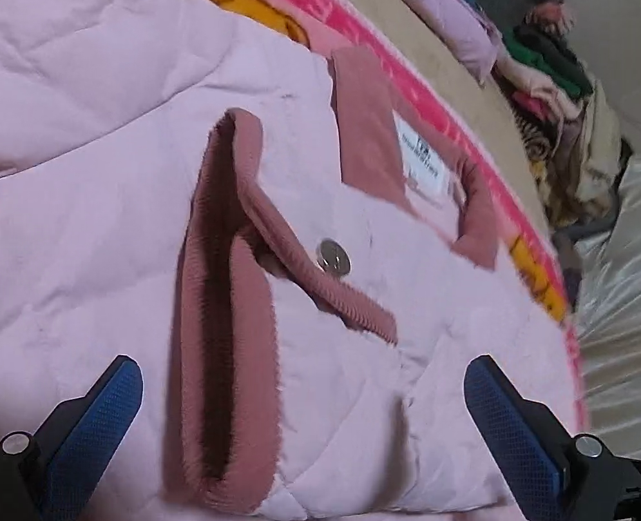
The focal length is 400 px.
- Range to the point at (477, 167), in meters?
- 0.393 meters
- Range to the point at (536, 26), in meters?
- 1.430 meters
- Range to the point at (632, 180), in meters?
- 1.522 meters
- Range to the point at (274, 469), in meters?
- 0.087 meters
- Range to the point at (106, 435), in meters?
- 0.081 meters
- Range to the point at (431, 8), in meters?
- 0.875 meters
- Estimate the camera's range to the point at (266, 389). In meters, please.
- 0.095 meters
